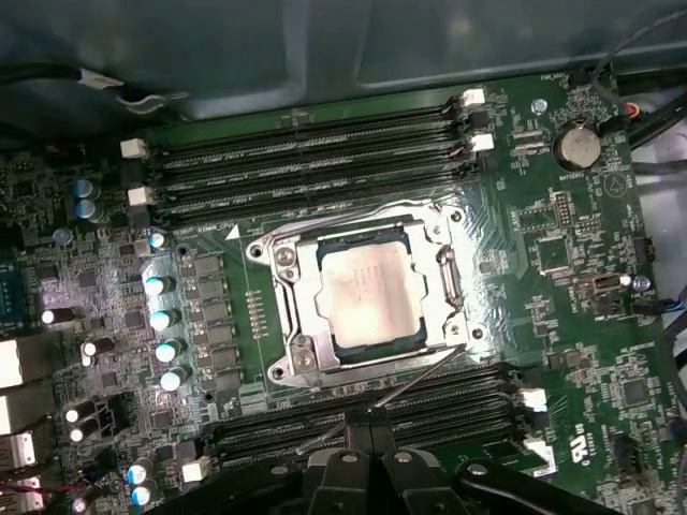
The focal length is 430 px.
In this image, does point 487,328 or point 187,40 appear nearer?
point 187,40

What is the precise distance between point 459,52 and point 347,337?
0.130 meters

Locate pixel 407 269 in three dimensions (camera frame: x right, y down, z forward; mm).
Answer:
(30, 4, 191)

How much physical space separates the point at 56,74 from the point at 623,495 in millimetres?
296

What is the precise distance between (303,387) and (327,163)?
102 millimetres

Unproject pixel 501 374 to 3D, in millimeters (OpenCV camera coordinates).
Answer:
(74, 52, 196)

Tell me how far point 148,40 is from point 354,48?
0.071 metres

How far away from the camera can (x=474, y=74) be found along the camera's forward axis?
0.199 m

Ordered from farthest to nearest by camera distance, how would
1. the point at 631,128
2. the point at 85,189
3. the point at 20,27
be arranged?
the point at 631,128, the point at 85,189, the point at 20,27

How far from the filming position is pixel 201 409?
188 mm

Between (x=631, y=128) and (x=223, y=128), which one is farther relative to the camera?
(x=631, y=128)

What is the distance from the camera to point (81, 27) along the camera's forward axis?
0.404 ft

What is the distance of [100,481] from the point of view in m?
0.183

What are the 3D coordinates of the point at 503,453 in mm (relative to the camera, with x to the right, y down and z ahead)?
(72, 84, 186)

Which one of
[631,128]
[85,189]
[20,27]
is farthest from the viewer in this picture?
[631,128]

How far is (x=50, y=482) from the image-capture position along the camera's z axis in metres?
0.173

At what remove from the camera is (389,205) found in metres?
0.196

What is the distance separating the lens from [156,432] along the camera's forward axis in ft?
0.611

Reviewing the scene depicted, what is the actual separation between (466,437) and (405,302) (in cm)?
6.9

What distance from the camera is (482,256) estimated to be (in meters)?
0.202

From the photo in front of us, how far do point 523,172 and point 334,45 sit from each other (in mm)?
110

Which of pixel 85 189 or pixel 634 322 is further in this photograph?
pixel 634 322

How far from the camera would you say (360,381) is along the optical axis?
0.193m
